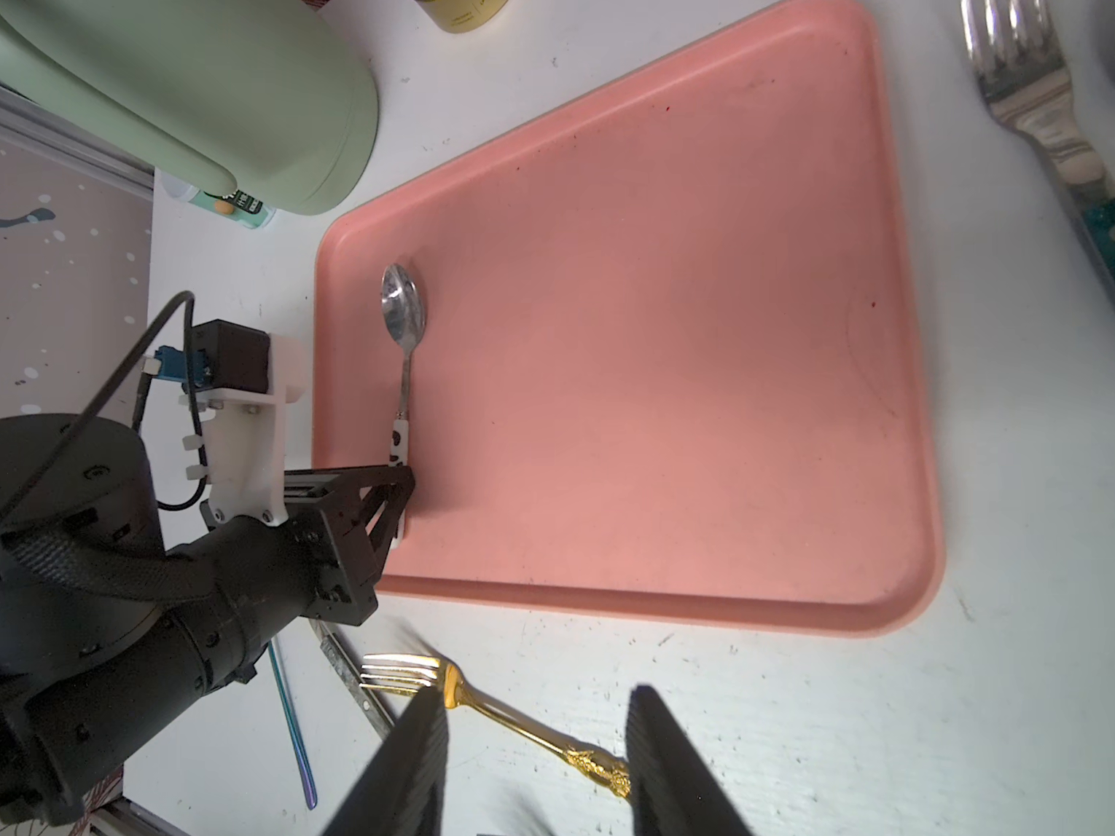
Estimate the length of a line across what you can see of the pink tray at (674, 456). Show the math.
True span ≈ 27.6 cm
Opposite edges: (577, 99), (644, 615)
Span in the image = √((644 - 577)² + (615 - 99)²) = 520 px
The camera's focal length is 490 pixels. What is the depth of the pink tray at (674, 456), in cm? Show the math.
Distance from the camera = focal length · true span / span in the image = 490 · 27.6 / 520 = 26.0 cm
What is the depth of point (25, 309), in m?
0.538
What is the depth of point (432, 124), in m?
0.361
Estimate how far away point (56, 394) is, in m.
0.555
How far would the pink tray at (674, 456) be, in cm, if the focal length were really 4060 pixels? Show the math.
Distance from the camera = focal length · true span / span in the image = 4060 · 27.6 / 520 = 215.5 cm
